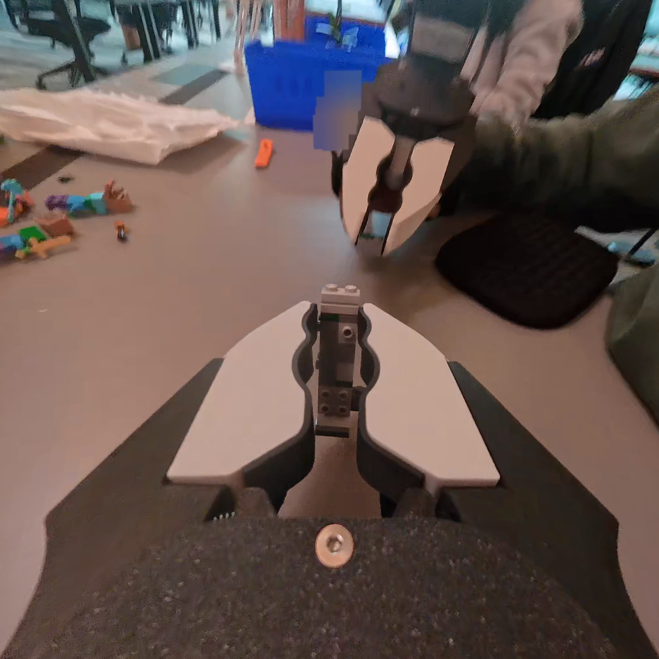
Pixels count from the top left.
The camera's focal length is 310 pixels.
Please tell me the depth of the spot at (565, 69) as seen from the camera. Don't use digits. -> seven hundred ninety millimetres
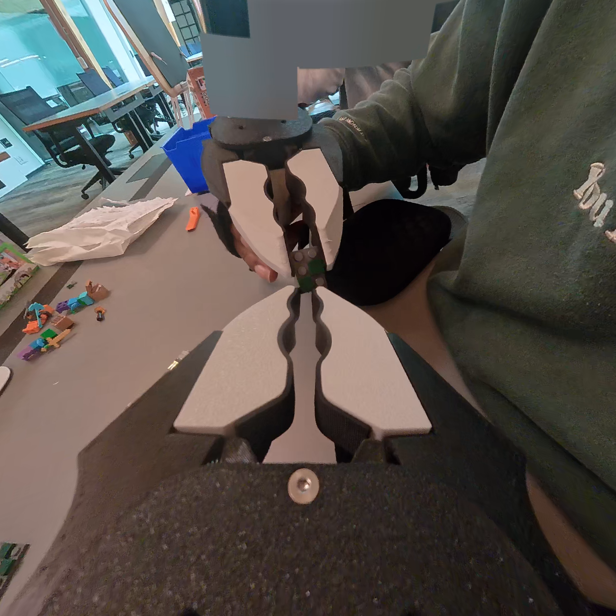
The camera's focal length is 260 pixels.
Please tell me the depth of the spot at (360, 321) as seen from the camera. Don't use digits. -> one hundred one millimetres
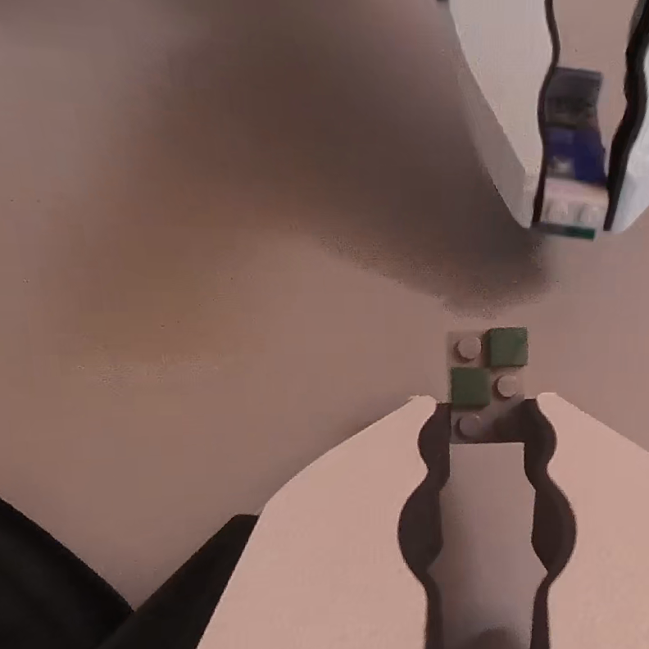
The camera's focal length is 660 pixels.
Please tell me the depth of the spot at (476, 354) as seen from the camera. Don't use digits. -> one hundred thirty-four millimetres
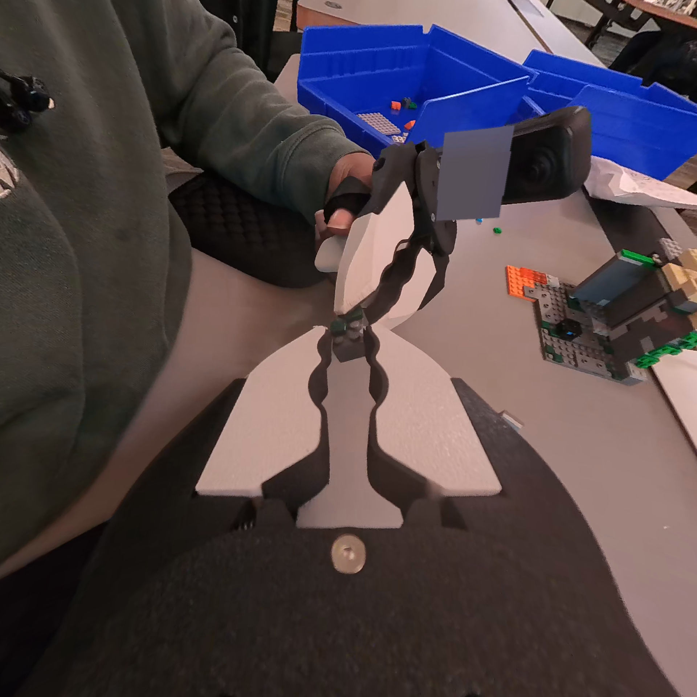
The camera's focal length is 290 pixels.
Please tell me the depth of the spot at (293, 290) as seen from the camera. Don't use digits. -> two hundred eighty-six millimetres
